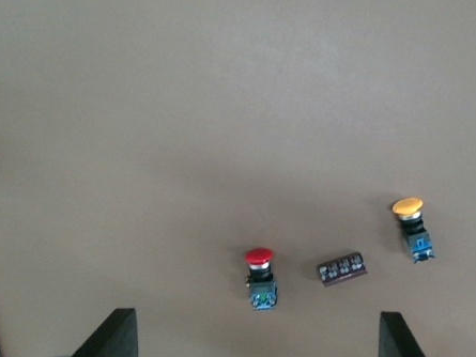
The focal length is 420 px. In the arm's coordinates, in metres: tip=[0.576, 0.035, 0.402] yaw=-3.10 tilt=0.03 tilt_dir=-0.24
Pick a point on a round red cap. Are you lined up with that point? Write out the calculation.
Round red cap: pixel (259, 255)
Where the gripper would land: (288, 183)
Error right in the picture ≈ -0.040 m
Error up in the picture ≈ -0.094 m
Picture right, in the arm's axes = (cos(yaw), sin(yaw)) = (cos(-3.10), sin(-3.10)) = (-0.999, -0.042)
Picture up, in the arm's axes = (-sin(yaw), cos(yaw)) = (0.042, -0.999)
Move = error right × picture right + error up × picture up = -0.040 × (-0.999, -0.042) + (-0.094) × (0.042, -0.999) = (0.036, 0.096) m
Goal = tip + move = (0.576, 0.035) + (0.036, 0.096) = (0.612, 0.131) m
Distance to move = √(0.036² + 0.096²) = 0.103 m
Lined up (within 0.02 m)? 0.103 ≥ 0.02, so no
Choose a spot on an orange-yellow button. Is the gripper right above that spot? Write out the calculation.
Orange-yellow button: pixel (409, 206)
Where the gripper would land: (288, 183)
Error right in the picture ≈ 0.157 m
Error up in the picture ≈ -0.028 m
Picture right, in the arm's axes = (cos(yaw), sin(yaw)) = (cos(-3.10), sin(-3.10)) = (-0.999, -0.042)
Picture up, in the arm's axes = (-sin(yaw), cos(yaw)) = (0.042, -0.999)
Move = error right × picture right + error up × picture up = 0.157 × (-0.999, -0.042) + (-0.028) × (0.042, -0.999) = (-0.158, 0.021) m
Goal = tip + move = (0.576, 0.035) + (-0.158, 0.021) = (0.418, 0.056) m
Distance to move = √((-0.158)² + 0.021²) = 0.159 m
Lined up (within 0.02 m)? 0.159 ≥ 0.02, so no
